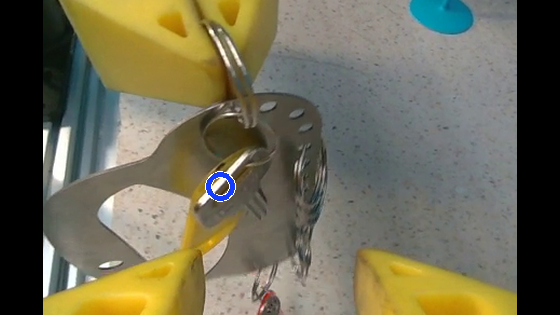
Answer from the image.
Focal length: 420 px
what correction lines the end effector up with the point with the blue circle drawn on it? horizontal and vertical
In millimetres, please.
14 millimetres to the left / 13 millimetres up
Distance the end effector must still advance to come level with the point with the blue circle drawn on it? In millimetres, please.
13 millimetres
